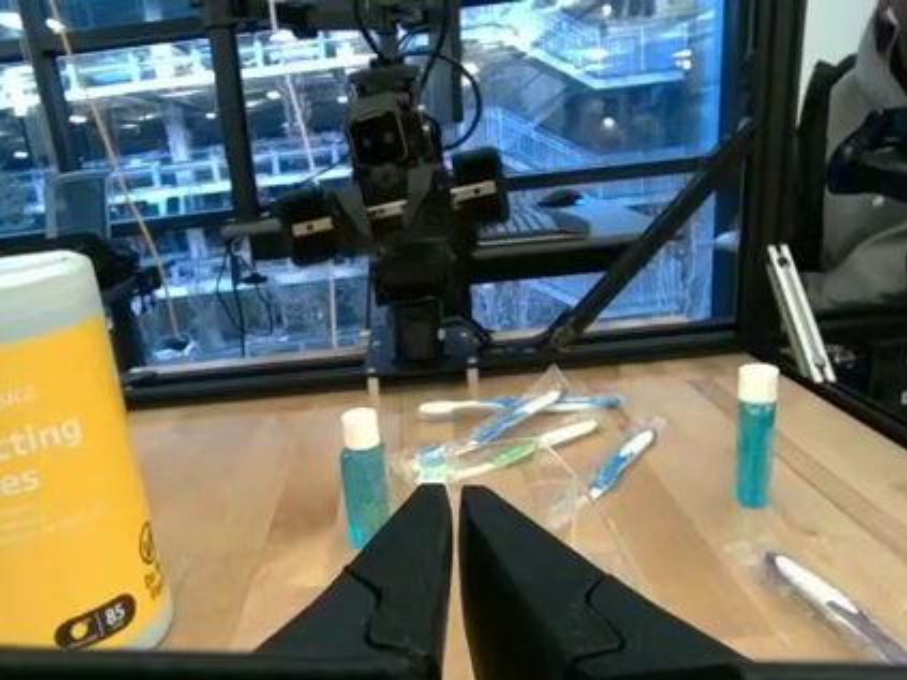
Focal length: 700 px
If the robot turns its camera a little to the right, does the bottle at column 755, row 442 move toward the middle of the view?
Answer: yes
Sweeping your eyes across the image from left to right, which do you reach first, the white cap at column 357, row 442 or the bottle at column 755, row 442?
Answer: the white cap
